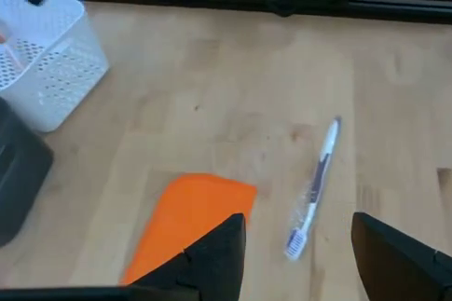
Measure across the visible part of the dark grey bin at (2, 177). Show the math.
Real span: about 13.4 cm
Opposite edges: (10, 107), (10, 239)
Span in pixels = 239 - 107 = 132 px
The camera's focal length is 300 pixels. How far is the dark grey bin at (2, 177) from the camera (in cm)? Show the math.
Depth = focal length * real span / span in pixels = 300 * 13.4 / 132 = 30.5 cm
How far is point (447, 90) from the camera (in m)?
0.394
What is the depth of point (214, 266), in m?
0.069
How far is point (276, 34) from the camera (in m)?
0.438
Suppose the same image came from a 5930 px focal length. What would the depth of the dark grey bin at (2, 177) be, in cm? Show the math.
Depth = focal length * real span / span in pixels = 5930 * 13.4 / 132 = 602.0 cm
